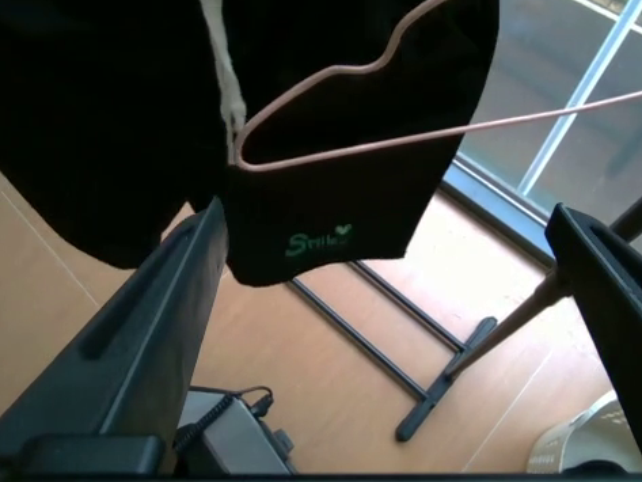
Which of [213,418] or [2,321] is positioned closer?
[213,418]

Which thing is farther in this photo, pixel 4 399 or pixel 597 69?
pixel 4 399

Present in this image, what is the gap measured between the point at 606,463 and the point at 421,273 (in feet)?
2.152

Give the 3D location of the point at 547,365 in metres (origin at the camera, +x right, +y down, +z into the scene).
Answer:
(0.610, 0.337, 1.137)

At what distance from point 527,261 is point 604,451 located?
52.4cm

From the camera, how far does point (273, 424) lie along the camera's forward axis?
1.150 meters

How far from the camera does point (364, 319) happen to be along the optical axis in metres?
1.233

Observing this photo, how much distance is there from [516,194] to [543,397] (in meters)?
0.571

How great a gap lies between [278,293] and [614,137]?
0.920m

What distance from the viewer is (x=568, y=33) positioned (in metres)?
0.792

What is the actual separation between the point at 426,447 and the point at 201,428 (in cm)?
55.2

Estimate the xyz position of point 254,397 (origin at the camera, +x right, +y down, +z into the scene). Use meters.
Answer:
(-0.174, 0.413, 1.180)

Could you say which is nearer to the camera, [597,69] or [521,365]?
[597,69]

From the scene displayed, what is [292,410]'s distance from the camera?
45.53 inches

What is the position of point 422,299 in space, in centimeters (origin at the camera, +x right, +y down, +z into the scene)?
(29.2, 16.6, 124.1)

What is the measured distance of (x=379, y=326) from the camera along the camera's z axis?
122.2cm

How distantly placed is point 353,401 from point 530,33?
0.955m

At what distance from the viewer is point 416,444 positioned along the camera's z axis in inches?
43.15

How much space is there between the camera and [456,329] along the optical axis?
47.22 inches

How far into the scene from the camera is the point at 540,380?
112.5cm

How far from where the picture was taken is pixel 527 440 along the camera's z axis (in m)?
1.073
